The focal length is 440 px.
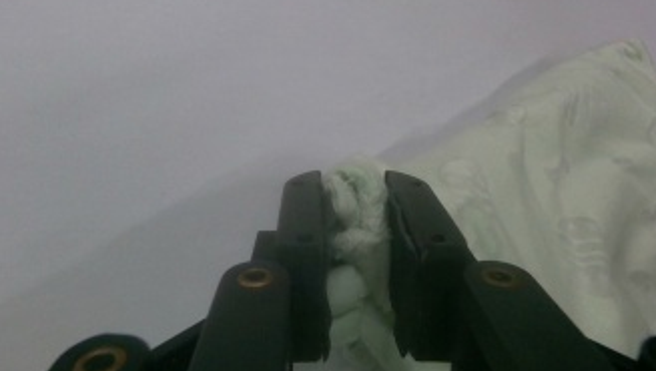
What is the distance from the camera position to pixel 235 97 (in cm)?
15.7

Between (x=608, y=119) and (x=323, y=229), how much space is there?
0.17m

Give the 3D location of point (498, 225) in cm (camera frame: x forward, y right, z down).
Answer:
(12.9, 5.0, 1.2)

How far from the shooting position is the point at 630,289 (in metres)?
0.15

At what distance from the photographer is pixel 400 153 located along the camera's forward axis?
168 mm

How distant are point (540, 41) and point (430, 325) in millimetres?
233

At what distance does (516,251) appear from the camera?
0.419ft

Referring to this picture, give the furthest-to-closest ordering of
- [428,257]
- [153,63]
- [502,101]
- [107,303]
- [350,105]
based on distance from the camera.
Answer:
[502,101]
[350,105]
[153,63]
[107,303]
[428,257]

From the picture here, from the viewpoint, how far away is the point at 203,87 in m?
0.15

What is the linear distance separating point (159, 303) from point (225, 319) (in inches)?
2.32

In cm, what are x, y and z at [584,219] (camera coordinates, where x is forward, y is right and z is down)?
(16.0, 9.2, 1.2)

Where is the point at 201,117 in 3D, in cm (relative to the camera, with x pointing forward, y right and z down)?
(14.7, -4.3, -2.3)

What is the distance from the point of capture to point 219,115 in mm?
151

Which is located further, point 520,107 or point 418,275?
point 520,107

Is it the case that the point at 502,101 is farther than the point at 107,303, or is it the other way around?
the point at 502,101

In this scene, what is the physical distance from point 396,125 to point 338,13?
70 millimetres

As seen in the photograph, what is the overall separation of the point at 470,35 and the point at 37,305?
0.22 metres

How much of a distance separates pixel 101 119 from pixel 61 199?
31mm

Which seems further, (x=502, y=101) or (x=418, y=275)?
(x=502, y=101)

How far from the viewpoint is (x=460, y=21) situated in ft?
0.78

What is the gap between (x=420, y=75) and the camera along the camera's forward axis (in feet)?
0.65

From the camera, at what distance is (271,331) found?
5.9 centimetres

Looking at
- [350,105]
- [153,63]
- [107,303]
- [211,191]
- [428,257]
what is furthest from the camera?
[350,105]
